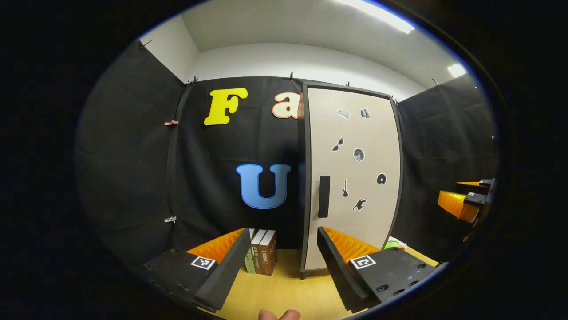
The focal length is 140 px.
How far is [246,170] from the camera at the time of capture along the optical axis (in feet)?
2.59

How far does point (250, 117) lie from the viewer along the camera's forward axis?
810 mm

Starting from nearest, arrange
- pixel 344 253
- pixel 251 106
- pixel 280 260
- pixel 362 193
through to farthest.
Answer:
pixel 344 253, pixel 362 193, pixel 280 260, pixel 251 106

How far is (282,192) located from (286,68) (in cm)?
99.9

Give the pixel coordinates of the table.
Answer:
[284, 289]

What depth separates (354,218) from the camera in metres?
0.39

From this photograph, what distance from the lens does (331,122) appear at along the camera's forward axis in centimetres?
40.6

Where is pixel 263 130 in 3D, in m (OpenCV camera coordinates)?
(-0.120, -0.214, 0.815)

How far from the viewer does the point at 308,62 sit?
0.86 meters

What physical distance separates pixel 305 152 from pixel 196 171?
0.64m

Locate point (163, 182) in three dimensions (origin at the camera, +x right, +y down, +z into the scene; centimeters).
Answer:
(-68.6, 12.4, 58.8)

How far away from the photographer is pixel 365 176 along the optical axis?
39.2cm

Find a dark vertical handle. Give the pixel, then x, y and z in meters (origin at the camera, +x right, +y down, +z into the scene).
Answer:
[323, 196], at (0.111, 0.105, 0.372)

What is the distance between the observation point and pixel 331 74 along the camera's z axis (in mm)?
862

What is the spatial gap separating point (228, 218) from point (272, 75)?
112.2 centimetres

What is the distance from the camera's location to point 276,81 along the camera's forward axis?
0.84 meters

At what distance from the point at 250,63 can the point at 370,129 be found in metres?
1.01

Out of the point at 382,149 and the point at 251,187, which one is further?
the point at 251,187

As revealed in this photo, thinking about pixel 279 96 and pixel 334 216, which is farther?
pixel 279 96
